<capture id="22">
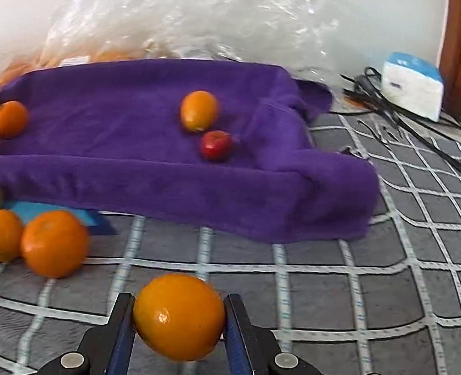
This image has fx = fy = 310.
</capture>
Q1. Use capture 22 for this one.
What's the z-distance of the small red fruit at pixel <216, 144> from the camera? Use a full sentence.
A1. The camera is separated from the small red fruit at pixel <216, 144> by 221 mm.

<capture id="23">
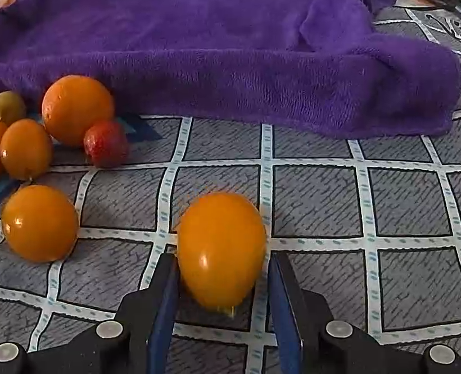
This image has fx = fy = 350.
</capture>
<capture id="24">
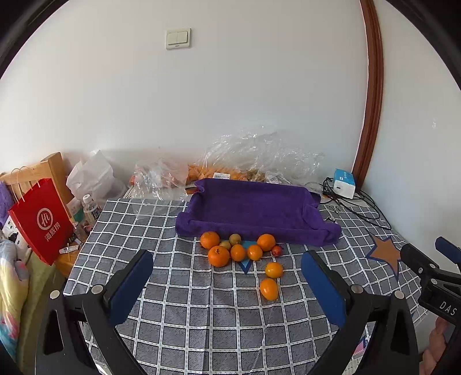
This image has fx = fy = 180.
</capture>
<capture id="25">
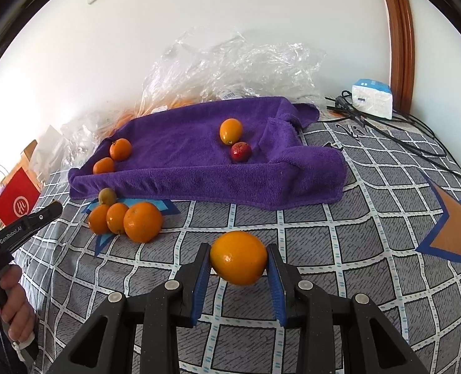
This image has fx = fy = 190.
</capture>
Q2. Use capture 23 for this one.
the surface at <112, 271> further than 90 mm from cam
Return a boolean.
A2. true

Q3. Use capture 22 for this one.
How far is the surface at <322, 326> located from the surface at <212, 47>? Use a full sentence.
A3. The direct distance between the surface at <322, 326> and the surface at <212, 47> works out to 331 mm.

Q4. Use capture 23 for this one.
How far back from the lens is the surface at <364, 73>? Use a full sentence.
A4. Relative to the camera, the surface at <364, 73> sits at a depth of 145 mm.

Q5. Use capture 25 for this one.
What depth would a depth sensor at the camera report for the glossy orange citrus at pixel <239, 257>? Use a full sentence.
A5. Seen from the camera, the glossy orange citrus at pixel <239, 257> lies at a depth of 97 mm.

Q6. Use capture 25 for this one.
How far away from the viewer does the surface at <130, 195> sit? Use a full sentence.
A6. In camera coordinates, the surface at <130, 195> has a depth of 217 mm.

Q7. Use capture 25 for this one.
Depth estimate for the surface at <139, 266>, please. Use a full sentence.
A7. The distance between the lens and the surface at <139, 266> is 146 mm.

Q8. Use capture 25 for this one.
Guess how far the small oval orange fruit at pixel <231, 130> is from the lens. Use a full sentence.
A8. The small oval orange fruit at pixel <231, 130> appears at a camera distance of 245 mm.

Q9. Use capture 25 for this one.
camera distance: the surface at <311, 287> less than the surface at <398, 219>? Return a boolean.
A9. true

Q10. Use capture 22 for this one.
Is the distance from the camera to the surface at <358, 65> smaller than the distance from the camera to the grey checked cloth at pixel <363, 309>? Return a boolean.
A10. false

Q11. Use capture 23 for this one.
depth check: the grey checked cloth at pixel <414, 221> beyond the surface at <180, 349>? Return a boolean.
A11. true

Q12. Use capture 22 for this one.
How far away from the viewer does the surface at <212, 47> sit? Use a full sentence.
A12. The camera sees the surface at <212, 47> at a depth of 356 mm.

